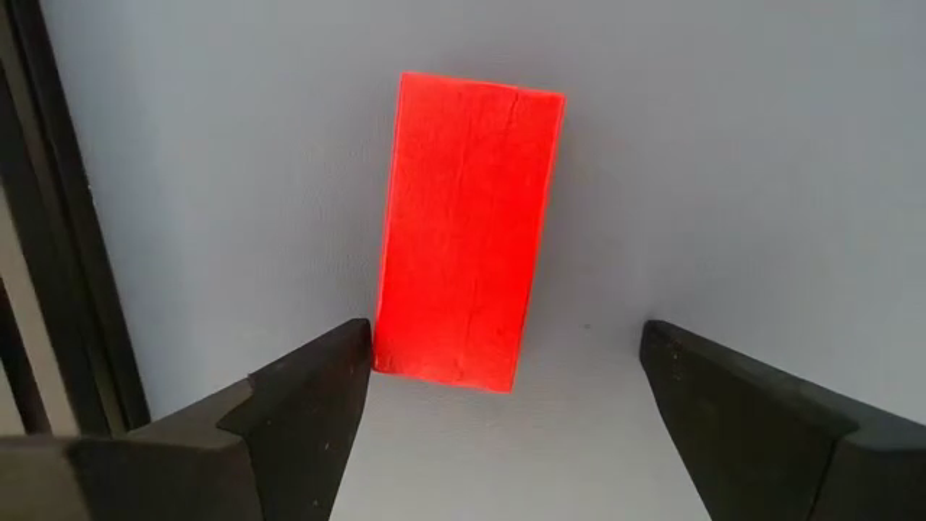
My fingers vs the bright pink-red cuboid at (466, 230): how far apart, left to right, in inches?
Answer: I'd say 0.4 inches left.
